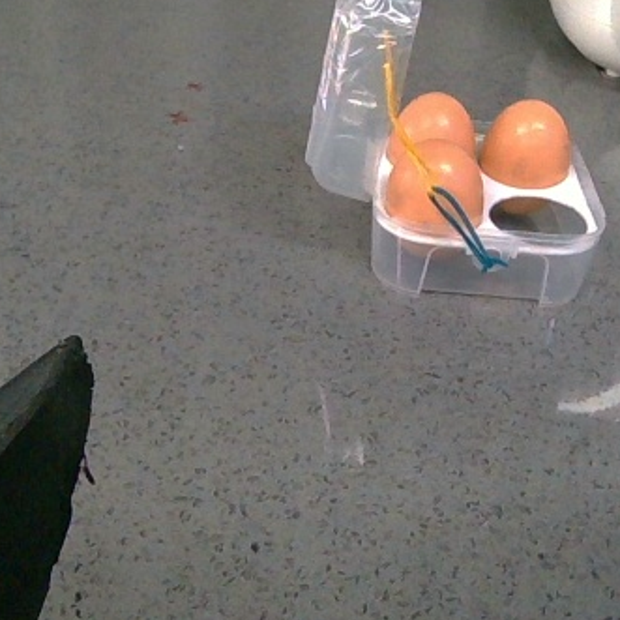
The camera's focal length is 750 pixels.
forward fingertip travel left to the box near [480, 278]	18.0cm
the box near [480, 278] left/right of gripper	right
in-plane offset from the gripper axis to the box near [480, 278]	right by 5.5cm / down by 11.4cm
